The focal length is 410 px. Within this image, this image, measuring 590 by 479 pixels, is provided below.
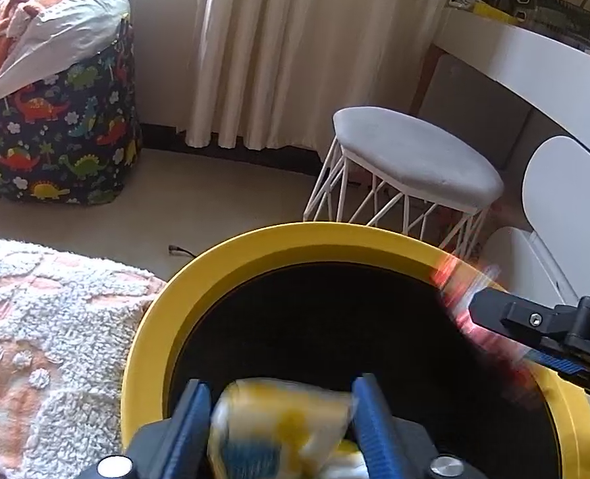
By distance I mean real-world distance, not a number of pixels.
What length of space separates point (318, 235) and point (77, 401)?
0.18 m

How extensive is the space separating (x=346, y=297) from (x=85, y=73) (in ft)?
2.92

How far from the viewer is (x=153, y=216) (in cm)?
110.1

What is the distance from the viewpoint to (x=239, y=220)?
117.3 cm

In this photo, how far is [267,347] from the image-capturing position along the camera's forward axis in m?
0.27

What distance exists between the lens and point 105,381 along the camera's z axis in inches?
7.13

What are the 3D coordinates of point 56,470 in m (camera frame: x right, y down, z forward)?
(-0.106, 0.099, 0.135)

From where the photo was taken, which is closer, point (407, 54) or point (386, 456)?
point (386, 456)

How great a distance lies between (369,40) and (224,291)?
104.4 cm

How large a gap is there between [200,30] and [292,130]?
1.443 feet

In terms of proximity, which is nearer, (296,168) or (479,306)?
(479,306)

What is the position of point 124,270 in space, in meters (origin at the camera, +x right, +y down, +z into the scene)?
(-0.117, 0.019, 0.261)

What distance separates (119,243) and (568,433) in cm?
102.1

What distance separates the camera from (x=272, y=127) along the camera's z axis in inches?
48.69

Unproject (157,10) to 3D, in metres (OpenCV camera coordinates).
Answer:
(-0.408, -0.727, 1.068)

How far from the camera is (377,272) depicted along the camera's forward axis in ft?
0.94

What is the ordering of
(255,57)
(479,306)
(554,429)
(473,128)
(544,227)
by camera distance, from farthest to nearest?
(473,128) → (255,57) → (544,227) → (554,429) → (479,306)

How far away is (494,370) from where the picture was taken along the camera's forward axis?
26.1 centimetres

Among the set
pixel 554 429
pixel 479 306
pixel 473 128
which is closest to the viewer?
pixel 479 306

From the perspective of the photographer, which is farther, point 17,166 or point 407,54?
point 407,54

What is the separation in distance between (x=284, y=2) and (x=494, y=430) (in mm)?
1103

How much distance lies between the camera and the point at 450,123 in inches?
49.59

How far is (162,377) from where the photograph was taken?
162mm
